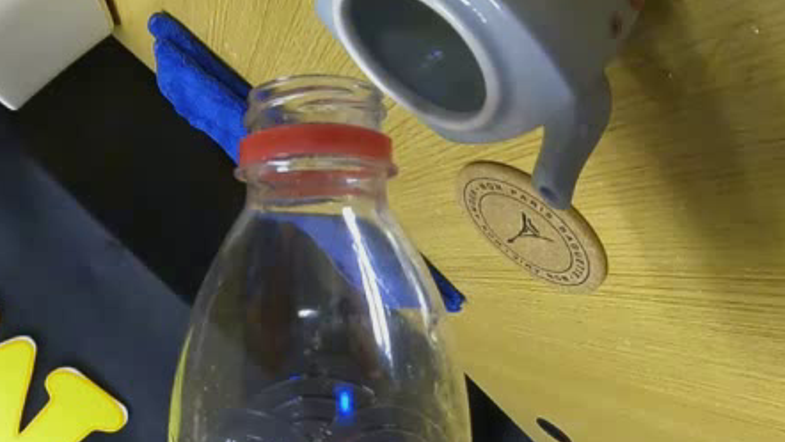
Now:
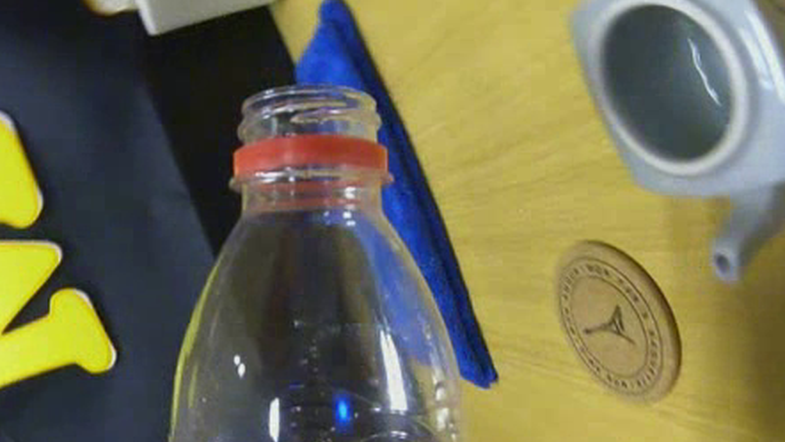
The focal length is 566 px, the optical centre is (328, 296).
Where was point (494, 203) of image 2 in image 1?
hidden
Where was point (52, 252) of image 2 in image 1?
[26, 344]
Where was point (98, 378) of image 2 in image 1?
[121, 435]
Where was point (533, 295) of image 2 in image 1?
[451, 220]
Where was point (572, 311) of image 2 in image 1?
[489, 226]
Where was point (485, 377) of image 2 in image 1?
[456, 301]
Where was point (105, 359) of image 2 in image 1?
[119, 416]
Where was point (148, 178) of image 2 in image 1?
[74, 240]
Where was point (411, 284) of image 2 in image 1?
moved
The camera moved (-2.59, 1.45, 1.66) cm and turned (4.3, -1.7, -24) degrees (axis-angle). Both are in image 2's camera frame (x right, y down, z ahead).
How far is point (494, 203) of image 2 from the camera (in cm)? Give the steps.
Same point in image 1: hidden, so can't triangulate
Estimated depth ≈ 33.3 cm
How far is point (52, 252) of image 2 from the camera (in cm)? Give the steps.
Same point in image 1: (26, 344)
Lens distortion: too large to triangulate
Estimated depth ≈ 58.6 cm
